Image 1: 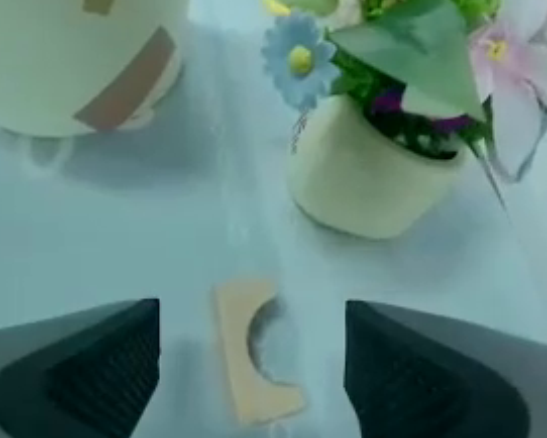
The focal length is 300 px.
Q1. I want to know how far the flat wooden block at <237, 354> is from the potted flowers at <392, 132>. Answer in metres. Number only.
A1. 0.130

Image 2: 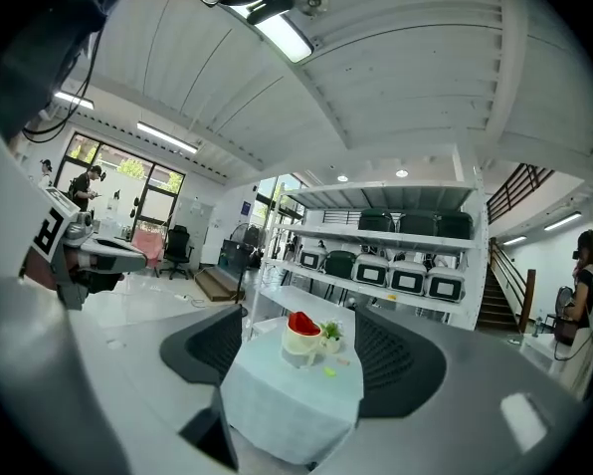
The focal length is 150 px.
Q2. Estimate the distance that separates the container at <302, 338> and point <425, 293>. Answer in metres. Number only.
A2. 0.980

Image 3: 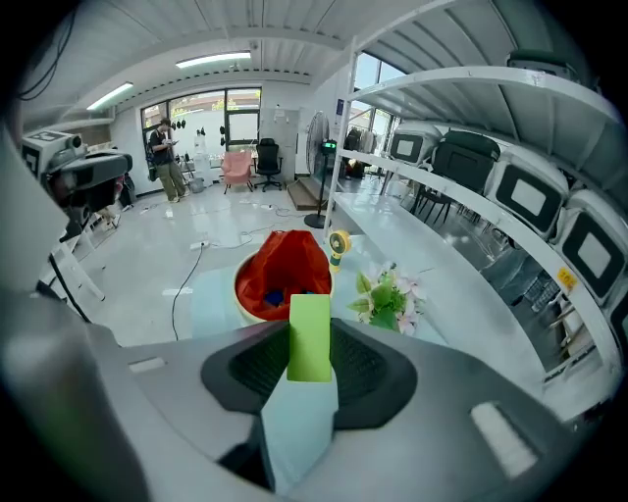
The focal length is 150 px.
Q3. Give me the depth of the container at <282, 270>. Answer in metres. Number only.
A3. 0.308

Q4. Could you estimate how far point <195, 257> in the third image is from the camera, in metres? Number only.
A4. 1.384

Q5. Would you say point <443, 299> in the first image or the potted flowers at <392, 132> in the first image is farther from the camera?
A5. point <443, 299> in the first image

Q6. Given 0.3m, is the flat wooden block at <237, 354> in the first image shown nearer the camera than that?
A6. yes

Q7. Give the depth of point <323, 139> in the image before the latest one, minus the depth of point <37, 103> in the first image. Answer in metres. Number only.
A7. 1.863

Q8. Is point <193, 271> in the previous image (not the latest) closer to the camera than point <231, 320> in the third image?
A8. no

